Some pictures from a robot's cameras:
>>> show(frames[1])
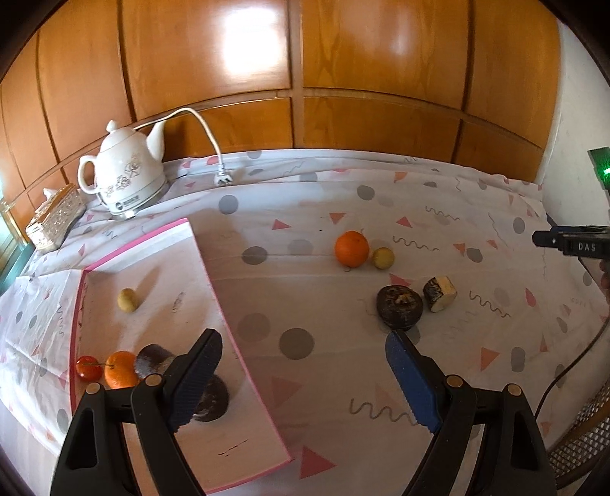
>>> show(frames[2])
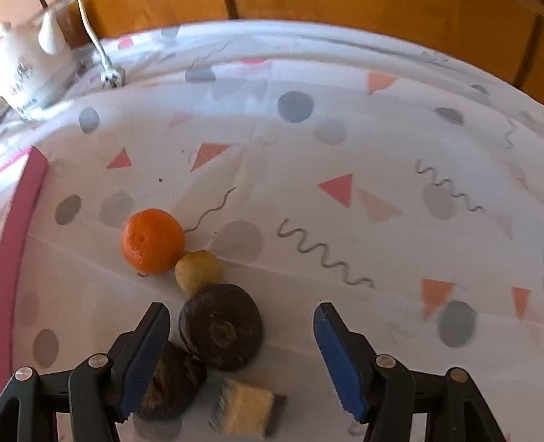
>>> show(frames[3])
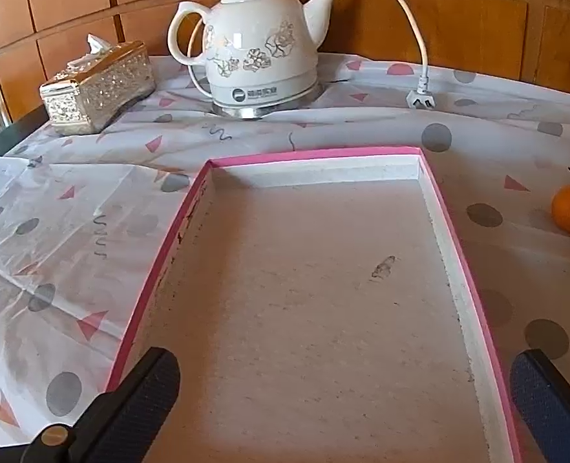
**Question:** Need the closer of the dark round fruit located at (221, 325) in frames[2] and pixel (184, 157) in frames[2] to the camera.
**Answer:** The dark round fruit located at (221, 325) in frames[2] is nearer.

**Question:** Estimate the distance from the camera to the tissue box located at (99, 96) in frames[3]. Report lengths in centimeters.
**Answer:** The depth is 53.7 cm.

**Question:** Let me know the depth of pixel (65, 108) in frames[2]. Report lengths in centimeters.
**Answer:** 23.9 cm, roughly.

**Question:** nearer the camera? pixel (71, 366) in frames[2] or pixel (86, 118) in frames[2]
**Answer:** Pixel (71, 366) in frames[2] is closer.

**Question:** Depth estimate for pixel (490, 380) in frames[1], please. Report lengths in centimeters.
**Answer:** Somewhere near 14.3 cm.

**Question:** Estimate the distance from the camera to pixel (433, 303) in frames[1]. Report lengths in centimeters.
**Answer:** 20.2 cm from the camera.

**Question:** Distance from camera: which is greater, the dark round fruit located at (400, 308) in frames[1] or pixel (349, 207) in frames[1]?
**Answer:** Pixel (349, 207) in frames[1], I'd say.

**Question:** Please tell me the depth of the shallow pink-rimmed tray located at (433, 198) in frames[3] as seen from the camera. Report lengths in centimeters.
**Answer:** 27.4 cm or so.

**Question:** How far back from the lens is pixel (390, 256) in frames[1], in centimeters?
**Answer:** Depth: 25.0 cm.

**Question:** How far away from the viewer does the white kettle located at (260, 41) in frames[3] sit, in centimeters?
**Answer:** Looks like 42.7 cm.

